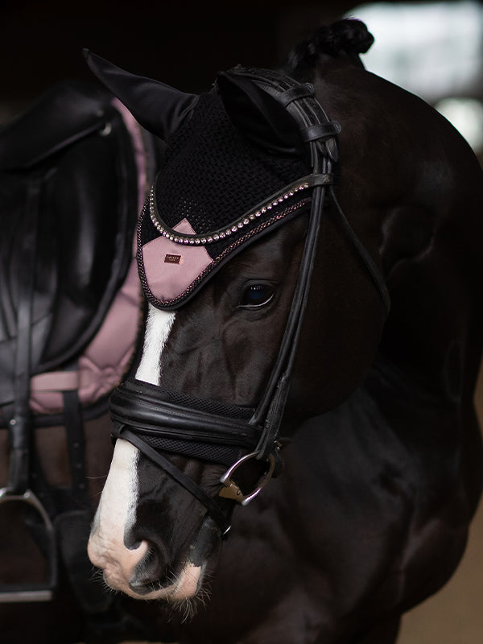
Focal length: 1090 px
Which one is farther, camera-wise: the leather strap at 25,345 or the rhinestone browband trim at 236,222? leather strap
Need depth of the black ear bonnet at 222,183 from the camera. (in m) 1.29
